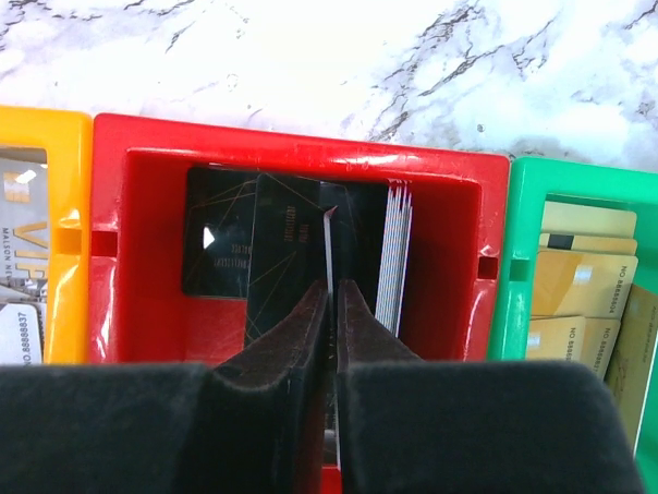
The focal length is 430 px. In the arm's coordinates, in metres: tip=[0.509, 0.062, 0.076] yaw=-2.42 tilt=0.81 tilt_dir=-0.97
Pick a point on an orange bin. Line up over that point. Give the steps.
Orange bin: at (44, 122)
Where the gripper would land: (326, 274)
Gap right in the picture ≈ -0.078 m
Gap up in the picture ≈ 0.052 m
Picture right, in the arm's axes = (cos(yaw), sin(yaw)) = (cos(-2.42), sin(-2.42)) = (-0.751, -0.661)
Picture up, in the arm's axes = (-sin(yaw), cos(yaw)) = (0.661, -0.751)
Move = gap right · picture right + gap up · picture up = -0.078 · (-0.751, -0.661) + 0.052 · (0.661, -0.751) = (0.093, 0.013) m
Target = tip + move = (0.509, 0.062) + (0.093, 0.013) = (0.602, 0.075) m
Length of the move = √(0.093² + 0.013²) = 0.094 m
Lined up before the move (within 0.02 m)? 0.094 ≥ 0.02, so no
